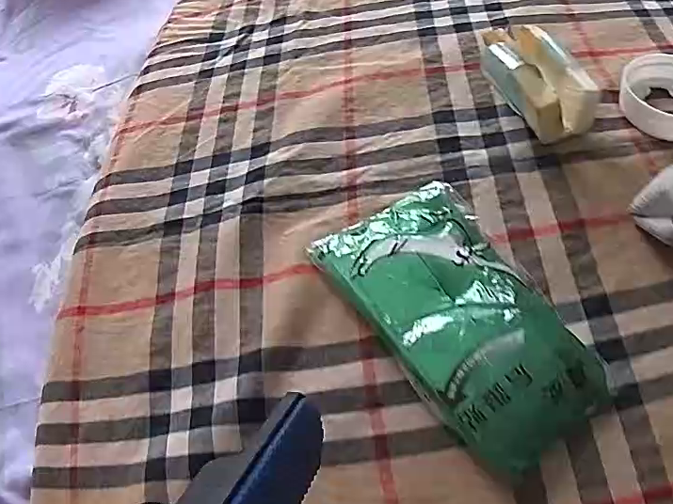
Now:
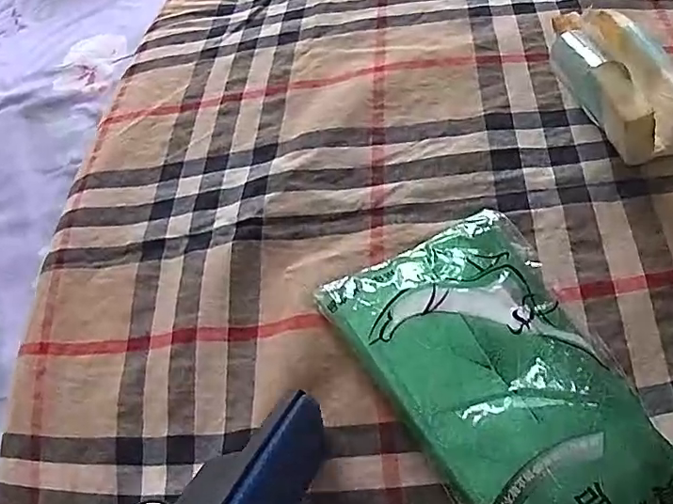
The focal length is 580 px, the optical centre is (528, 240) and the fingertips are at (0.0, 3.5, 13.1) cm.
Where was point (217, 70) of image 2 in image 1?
[215, 87]
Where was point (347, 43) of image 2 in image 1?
[321, 62]
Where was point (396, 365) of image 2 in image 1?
[371, 292]
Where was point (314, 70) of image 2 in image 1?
[295, 84]
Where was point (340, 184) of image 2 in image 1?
[322, 169]
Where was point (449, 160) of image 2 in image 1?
[406, 147]
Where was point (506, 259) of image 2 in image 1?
[451, 214]
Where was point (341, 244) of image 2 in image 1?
[325, 213]
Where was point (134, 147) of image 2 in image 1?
[149, 150]
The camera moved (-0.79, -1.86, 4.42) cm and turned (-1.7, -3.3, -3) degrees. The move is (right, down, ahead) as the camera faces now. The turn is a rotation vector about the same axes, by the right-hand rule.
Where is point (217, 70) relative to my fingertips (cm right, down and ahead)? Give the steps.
Same point in image 1: (215, 87)
Lens distortion: too large to triangulate
Depth by eye ≈ 17.7 cm
Right of the camera ≈ -10.9 cm
Down from the camera ≈ -6.0 cm
Offset = (right, down, depth) - fingertips = (-10.9, -6.0, 17.7) - (0.0, 3.5, 13.1) = (-10.9, -9.5, 4.6) cm
Between the fingers? no
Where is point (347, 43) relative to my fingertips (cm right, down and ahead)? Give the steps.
Same point in image 1: (321, 62)
Lens distortion: too large to triangulate
Depth by eye ≈ 18.4 cm
Right of the camera ≈ -6.2 cm
Down from the camera ≈ -6.8 cm
Offset = (right, down, depth) - fingertips = (-6.2, -6.8, 18.4) - (0.0, 3.5, 13.1) = (-6.2, -10.3, 5.3) cm
Between the fingers? no
